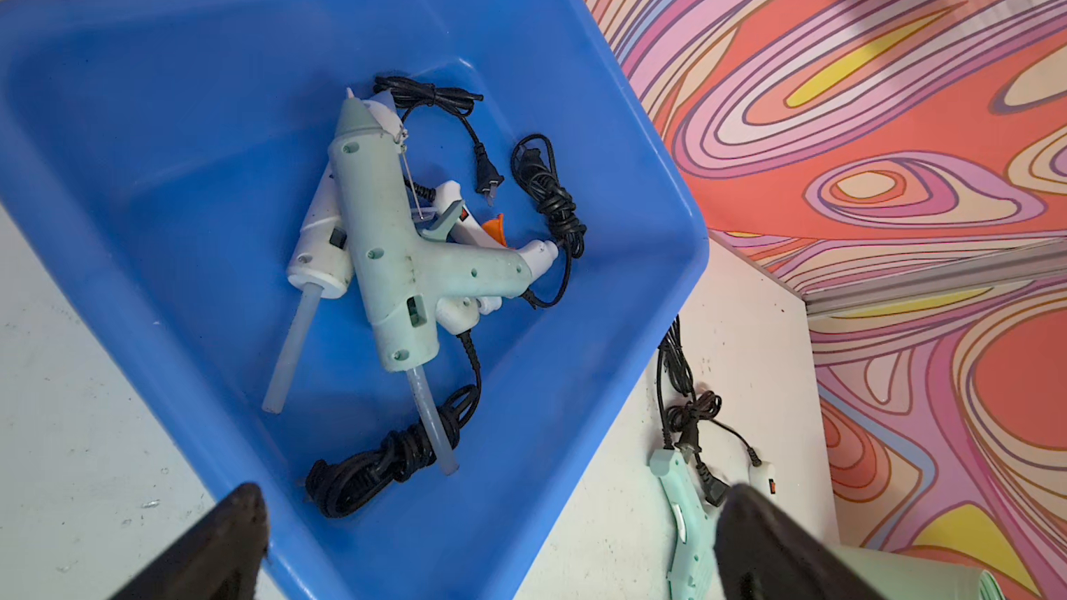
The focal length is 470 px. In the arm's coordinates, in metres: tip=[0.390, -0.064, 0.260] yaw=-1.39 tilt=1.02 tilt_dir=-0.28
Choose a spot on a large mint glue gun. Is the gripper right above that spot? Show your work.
Large mint glue gun: at (415, 271)
Spot straight below the gripper: (250, 477)
Gap right in the picture ≈ 0.061 m
Gap up in the picture ≈ 0.110 m
Picture right, in the arm's axes = (cos(yaw), sin(yaw)) = (cos(-1.39), sin(-1.39)) = (0.180, -0.984)
Picture up, in the arm's axes = (-sin(yaw), cos(yaw)) = (0.984, 0.180)
Move = gap right · picture right + gap up · picture up = 0.061 · (0.180, -0.984) + 0.110 · (0.984, 0.180) = (0.119, -0.040) m
Goal = tip + move = (0.390, -0.064) + (0.119, -0.040) = (0.509, -0.104) m
Distance to move = √(0.119² + (-0.040)²) = 0.126 m
Lined up (within 0.02 m)? 0.126 ≥ 0.02, so no
